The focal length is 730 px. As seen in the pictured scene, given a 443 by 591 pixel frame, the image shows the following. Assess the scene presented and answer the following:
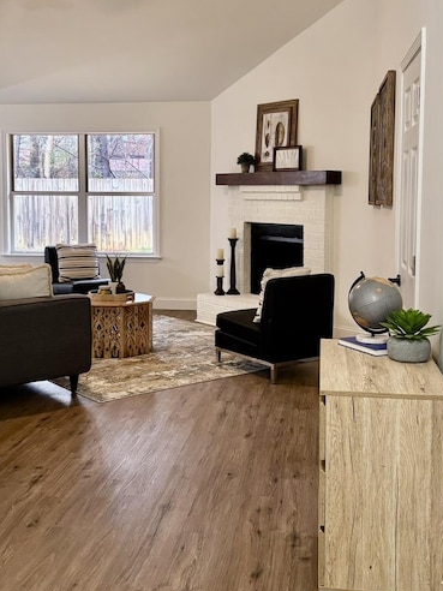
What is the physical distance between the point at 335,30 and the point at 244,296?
2.78 meters

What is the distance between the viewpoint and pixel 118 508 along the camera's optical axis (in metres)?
3.21

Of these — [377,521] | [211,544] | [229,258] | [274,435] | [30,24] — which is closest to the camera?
[377,521]

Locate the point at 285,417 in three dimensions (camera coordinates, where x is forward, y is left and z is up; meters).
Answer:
(4.51, -0.39, -0.74)

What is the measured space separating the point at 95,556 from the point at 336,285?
4.68 m

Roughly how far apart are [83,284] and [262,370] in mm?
2513

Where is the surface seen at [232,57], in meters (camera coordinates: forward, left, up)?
(7.26, -0.11, 2.42)

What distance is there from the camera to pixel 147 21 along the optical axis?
6.61 m

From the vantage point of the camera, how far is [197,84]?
25.5 feet

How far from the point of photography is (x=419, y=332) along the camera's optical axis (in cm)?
246

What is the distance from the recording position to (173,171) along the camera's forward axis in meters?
8.28

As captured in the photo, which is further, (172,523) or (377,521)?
(172,523)

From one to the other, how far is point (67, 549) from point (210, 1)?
5075mm

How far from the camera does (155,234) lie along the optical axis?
840 centimetres

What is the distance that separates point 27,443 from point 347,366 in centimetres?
224

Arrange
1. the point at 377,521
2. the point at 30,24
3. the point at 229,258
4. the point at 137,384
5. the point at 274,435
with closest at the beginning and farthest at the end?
the point at 377,521
the point at 274,435
the point at 137,384
the point at 30,24
the point at 229,258

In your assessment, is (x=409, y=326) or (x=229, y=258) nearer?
(x=409, y=326)

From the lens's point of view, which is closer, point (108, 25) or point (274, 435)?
point (274, 435)

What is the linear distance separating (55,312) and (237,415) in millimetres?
1322

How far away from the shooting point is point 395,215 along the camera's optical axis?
14.0 ft

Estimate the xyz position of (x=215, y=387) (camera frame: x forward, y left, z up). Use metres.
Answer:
(5.16, 0.04, -0.64)

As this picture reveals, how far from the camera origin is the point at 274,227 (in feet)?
25.0

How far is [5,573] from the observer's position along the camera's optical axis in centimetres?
264
